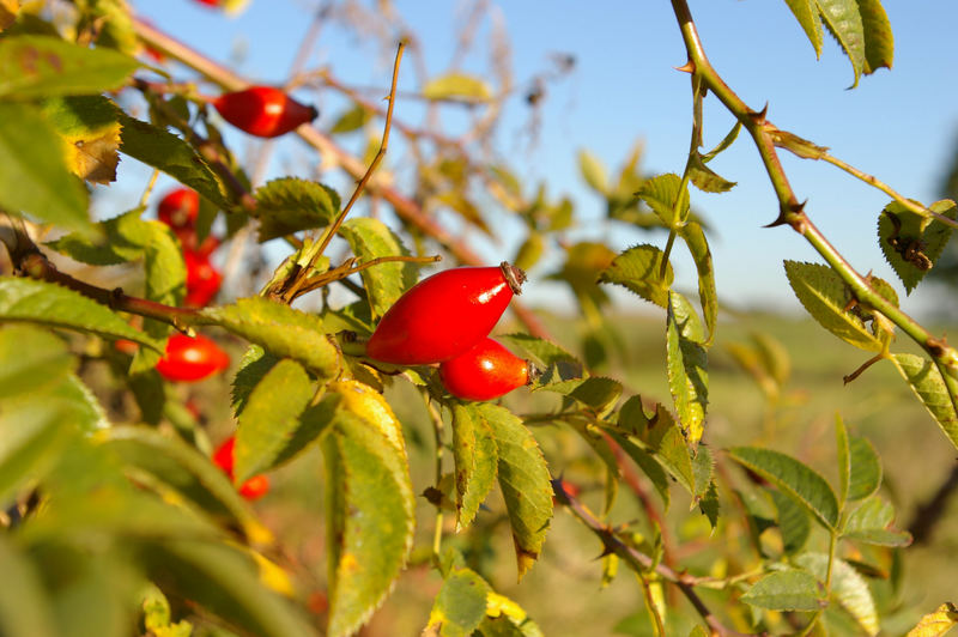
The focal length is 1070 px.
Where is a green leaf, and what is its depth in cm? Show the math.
Pixel: (521, 483)
Endpoints: (502, 407), (537, 558)
Apparent size = √((537 − 502)² + (558 − 407)²) = 155 px
Physical size ≈ 2.1 cm
Depth = focal length × physical size ÷ apparent size = 1070 × 2.1 ÷ 155 = 14.5 cm
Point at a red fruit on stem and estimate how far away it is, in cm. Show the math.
Pixel: (444, 315)
Endpoints: (369, 355), (522, 272)
Apparent size = √((522 − 369)² + (355 − 272)²) = 174 px
Physical size ≈ 2.2 cm
Depth = focal length × physical size ÷ apparent size = 1070 × 2.2 ÷ 174 = 13.5 cm
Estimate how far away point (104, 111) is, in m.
0.14
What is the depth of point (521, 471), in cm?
14.7
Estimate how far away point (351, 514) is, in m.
0.11
